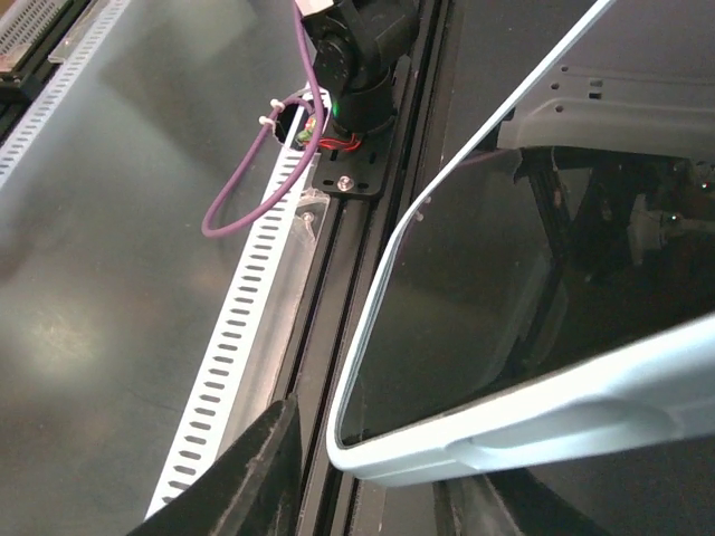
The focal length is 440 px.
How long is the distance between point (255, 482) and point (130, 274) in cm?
42.5

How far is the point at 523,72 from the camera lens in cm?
47.8

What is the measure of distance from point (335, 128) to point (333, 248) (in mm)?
131

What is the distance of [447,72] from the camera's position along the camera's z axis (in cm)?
49.7

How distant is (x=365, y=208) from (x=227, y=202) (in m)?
0.148

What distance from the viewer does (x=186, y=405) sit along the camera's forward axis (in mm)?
361

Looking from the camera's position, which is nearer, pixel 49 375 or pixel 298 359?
pixel 298 359

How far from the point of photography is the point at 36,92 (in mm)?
597

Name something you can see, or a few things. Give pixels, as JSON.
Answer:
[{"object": "screen", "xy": [503, 279]}]

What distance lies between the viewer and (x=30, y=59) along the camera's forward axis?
64.1 centimetres

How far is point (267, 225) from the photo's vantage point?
43.4 centimetres

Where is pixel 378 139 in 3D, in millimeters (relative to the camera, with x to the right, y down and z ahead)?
(25, -132, 442)

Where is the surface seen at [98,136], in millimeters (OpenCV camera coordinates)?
(-315, -164, 536)

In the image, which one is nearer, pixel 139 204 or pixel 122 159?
pixel 139 204

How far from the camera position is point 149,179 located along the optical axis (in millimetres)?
488

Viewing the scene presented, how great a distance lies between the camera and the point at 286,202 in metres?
0.443

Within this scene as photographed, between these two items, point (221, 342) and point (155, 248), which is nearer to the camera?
point (221, 342)

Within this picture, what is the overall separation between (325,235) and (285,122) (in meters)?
0.166
